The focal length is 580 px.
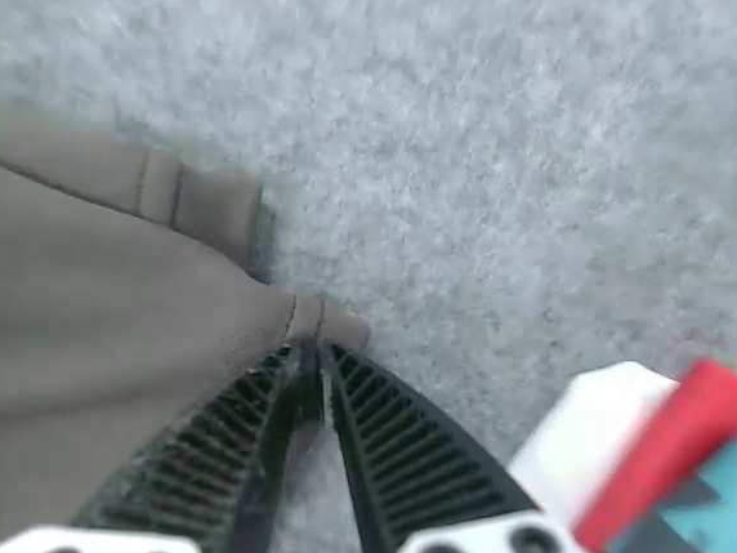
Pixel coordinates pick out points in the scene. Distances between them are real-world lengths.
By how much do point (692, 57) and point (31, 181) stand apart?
160 millimetres

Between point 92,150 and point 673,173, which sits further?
point 673,173

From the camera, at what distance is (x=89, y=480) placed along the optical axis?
5.45 inches

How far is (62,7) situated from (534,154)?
11.8cm

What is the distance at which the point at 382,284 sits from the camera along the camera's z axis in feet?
0.488

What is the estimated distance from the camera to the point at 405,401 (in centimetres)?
10.9

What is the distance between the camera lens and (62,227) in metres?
0.124

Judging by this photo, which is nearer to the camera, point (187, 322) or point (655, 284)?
point (187, 322)

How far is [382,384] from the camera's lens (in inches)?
4.54

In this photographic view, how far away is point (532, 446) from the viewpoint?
0.503 ft

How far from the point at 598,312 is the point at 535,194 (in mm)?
36

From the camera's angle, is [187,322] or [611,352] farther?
[611,352]

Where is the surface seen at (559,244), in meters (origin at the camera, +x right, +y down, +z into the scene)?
(0.049, -0.008, 0.153)

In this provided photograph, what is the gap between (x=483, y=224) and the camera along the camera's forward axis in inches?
5.92

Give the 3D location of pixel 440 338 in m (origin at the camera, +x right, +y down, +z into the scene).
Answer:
(0.019, 0.016, 0.152)

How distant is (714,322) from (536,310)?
0.162ft

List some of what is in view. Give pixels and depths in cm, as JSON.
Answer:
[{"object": "teal shirt", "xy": [727, 539], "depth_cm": 10.7}, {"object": "fabric", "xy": [101, 300], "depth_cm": 13.0}]

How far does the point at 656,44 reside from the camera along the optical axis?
0.151 m
